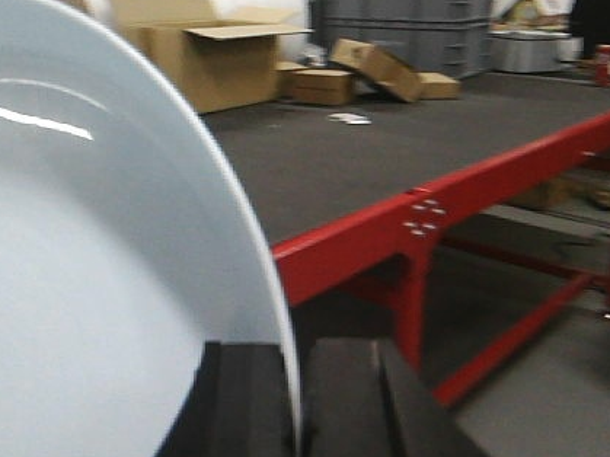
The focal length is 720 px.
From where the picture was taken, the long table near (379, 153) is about 1.60 metres away.
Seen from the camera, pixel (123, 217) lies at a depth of 0.16 metres.
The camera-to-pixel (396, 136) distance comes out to 1.77 metres.
